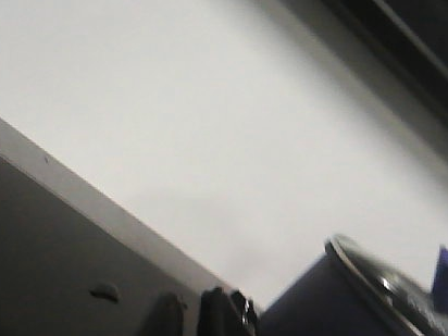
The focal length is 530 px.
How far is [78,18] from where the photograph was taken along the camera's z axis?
1.732 ft

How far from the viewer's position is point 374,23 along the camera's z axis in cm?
50.1

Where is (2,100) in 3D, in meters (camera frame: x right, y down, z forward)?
(-0.227, -0.069, 0.542)

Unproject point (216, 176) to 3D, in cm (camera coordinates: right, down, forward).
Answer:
(-0.8, 1.0, 59.5)

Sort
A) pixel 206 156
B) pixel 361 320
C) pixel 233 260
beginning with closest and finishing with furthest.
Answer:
1. pixel 361 320
2. pixel 206 156
3. pixel 233 260

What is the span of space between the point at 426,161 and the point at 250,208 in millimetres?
204

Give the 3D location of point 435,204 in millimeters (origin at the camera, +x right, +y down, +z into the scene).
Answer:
(244, 43, 638)

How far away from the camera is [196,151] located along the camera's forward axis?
22.97 inches

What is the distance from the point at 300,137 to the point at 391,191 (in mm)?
127

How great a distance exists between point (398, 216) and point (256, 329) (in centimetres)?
33.1

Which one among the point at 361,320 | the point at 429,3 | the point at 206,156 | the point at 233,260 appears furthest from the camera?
the point at 233,260

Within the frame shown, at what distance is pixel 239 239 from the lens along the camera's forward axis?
623 millimetres

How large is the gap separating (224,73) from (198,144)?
81 mm

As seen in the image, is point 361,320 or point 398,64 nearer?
point 361,320

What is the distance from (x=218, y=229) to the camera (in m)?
0.616

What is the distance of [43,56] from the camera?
21.02 inches

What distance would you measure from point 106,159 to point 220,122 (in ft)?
0.422

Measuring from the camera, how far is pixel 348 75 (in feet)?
1.898

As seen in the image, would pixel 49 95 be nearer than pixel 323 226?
Yes

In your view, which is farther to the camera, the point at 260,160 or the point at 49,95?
the point at 260,160

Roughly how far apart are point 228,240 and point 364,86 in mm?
227

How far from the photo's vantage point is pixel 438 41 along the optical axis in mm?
528

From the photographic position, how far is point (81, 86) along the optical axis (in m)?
0.548
